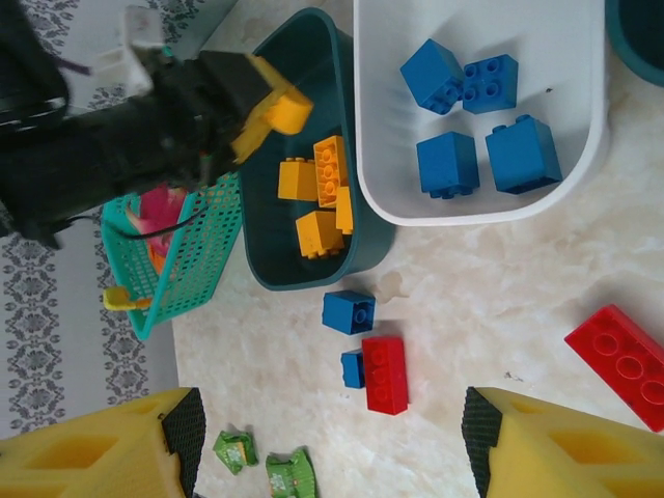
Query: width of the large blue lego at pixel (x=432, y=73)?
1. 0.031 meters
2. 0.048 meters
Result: 2
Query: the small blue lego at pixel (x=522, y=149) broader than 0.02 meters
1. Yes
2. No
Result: 1
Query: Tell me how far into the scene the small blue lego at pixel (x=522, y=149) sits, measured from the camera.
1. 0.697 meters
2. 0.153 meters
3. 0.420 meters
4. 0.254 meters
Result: 4
